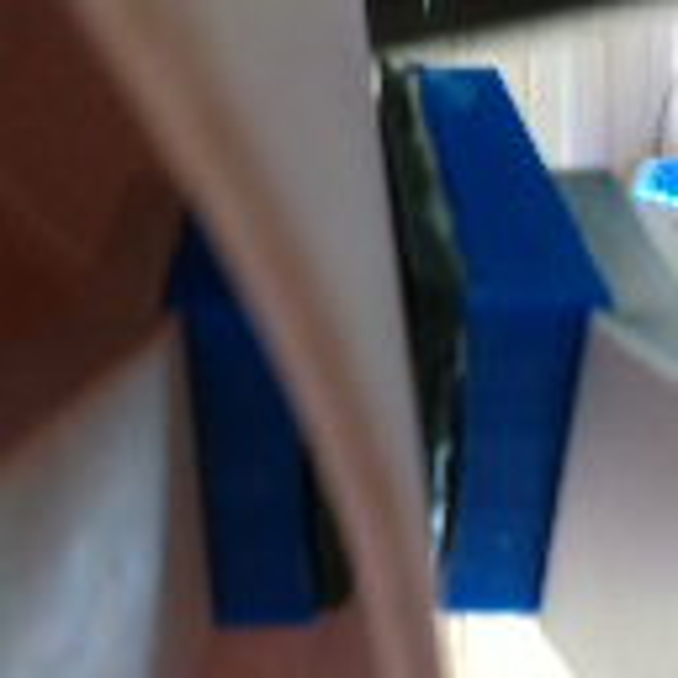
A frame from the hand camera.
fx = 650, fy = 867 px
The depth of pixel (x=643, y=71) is 26.7 inches.
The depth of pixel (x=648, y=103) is 27.0 inches.
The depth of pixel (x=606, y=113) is 26.8 inches.
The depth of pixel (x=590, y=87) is 26.5 inches.
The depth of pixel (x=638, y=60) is 26.6 inches.
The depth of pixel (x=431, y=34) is 25.3 inches.
